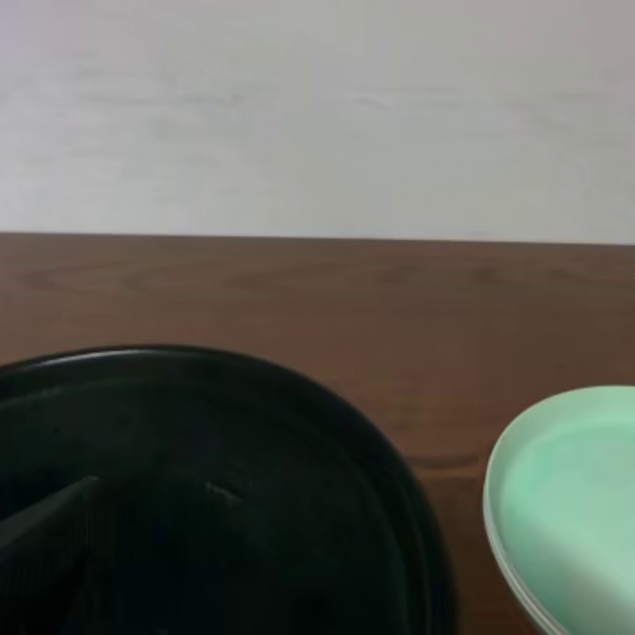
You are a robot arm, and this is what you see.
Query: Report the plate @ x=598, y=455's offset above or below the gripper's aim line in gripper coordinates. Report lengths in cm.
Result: 13.7 down
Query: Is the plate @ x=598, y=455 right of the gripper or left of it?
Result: right
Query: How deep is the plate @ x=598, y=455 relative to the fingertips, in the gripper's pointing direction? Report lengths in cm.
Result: 19.2
